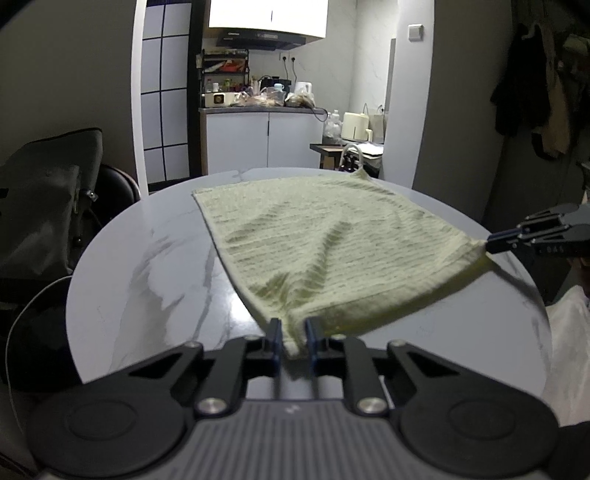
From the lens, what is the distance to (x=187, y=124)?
83.65 inches

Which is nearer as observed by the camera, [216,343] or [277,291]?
[216,343]

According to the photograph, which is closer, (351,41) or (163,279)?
(163,279)

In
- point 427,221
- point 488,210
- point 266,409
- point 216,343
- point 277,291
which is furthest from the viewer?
point 488,210

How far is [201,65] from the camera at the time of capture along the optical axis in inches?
70.54

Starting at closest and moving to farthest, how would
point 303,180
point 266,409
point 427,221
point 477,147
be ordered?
1. point 266,409
2. point 427,221
3. point 303,180
4. point 477,147

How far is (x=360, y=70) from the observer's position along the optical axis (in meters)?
2.243

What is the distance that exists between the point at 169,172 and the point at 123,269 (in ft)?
8.083

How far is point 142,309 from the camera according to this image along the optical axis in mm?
187

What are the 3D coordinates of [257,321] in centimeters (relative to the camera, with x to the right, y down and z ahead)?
(-2.5, 4.3, 19.1)

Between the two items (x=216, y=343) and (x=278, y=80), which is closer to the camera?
(x=216, y=343)

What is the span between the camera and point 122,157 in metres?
0.663

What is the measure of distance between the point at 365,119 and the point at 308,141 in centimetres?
55.4

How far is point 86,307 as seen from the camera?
0.179 metres

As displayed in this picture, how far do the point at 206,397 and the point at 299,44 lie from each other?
8.382 feet

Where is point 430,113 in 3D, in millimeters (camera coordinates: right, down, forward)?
(635, -676, 1002)

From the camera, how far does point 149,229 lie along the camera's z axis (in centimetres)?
29.9

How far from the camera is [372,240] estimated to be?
0.295 metres

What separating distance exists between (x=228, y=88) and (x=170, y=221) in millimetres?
2183

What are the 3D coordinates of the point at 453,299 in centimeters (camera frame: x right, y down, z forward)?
(14.9, 3.6, 22.0)

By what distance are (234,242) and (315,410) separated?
0.233m

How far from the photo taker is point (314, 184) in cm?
46.1

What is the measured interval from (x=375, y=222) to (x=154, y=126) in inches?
96.04
